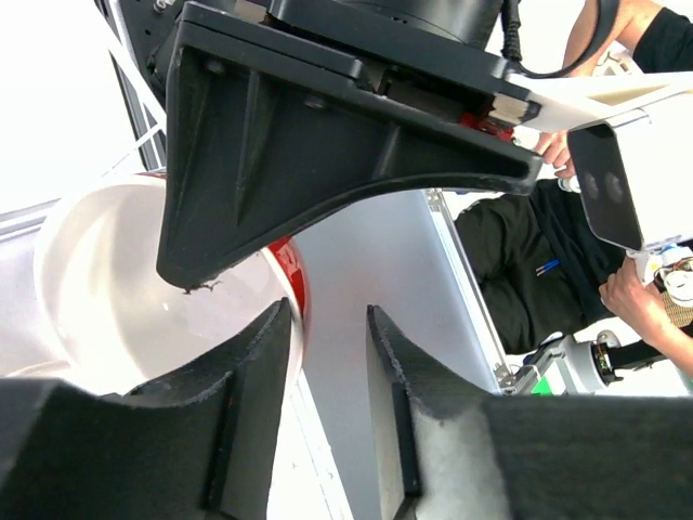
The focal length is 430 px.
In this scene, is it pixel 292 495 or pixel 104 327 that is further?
pixel 292 495

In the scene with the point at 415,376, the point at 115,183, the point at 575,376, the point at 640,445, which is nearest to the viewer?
the point at 640,445

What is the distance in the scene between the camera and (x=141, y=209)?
15.9cm

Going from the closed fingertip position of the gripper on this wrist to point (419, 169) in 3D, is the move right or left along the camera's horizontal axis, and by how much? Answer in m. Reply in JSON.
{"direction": "right", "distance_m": 0.025}

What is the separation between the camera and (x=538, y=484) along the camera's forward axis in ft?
0.096

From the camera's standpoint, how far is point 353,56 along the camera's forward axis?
109 millimetres

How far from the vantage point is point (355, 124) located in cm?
11.4

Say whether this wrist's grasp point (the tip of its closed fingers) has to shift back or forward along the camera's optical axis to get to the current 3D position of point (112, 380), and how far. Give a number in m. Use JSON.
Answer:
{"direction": "forward", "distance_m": 0.023}

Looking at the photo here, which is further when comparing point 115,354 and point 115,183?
point 115,354

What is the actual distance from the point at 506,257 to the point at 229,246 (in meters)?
0.919

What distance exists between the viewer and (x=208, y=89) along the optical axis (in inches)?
4.83

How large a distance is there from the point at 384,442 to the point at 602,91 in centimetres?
11.4

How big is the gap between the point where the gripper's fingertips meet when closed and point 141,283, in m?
0.085

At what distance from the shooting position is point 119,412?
1.66 inches

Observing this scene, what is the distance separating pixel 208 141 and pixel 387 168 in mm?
56

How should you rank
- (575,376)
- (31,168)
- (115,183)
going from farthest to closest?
(575,376) > (31,168) > (115,183)

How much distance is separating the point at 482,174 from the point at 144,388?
8.8 cm

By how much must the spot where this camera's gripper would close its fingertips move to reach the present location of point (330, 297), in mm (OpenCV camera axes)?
(-11, 23, 353)

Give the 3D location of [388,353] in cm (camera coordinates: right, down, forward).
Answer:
(1.0, 2.1, 9.8)

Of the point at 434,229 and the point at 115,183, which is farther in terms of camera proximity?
the point at 434,229

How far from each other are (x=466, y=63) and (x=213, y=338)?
5.93 inches

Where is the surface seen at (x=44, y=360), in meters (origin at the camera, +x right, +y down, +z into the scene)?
(-0.199, 0.065, 0.278)

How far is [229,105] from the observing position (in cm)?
12.3

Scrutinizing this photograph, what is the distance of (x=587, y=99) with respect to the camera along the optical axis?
0.120 meters

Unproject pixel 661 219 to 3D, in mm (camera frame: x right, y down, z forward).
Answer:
(95, -13, 126)

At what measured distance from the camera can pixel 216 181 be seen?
13.0 centimetres

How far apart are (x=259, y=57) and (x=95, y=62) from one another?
1.213ft
